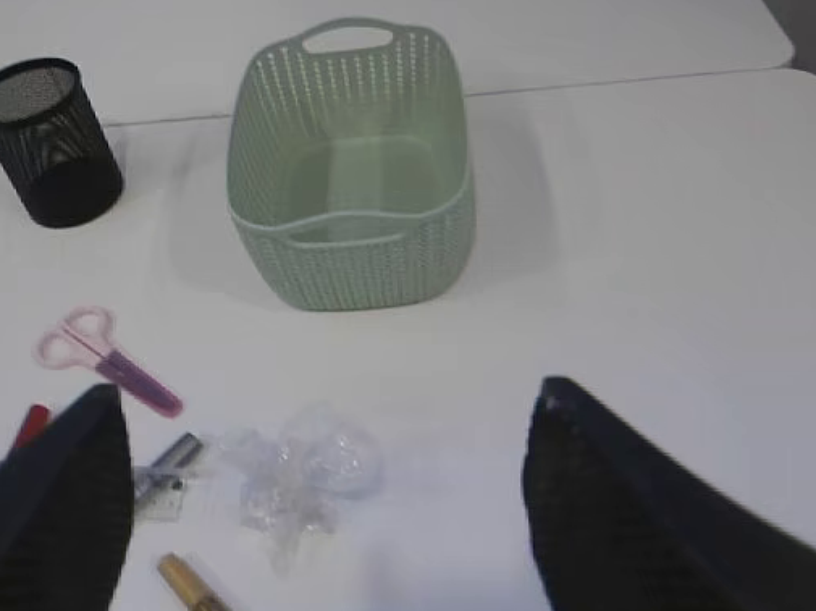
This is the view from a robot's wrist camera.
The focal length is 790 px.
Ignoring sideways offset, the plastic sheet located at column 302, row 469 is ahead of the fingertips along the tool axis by 25.6 centimetres.
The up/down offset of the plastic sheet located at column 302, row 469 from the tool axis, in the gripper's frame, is 23.3 centimetres down.
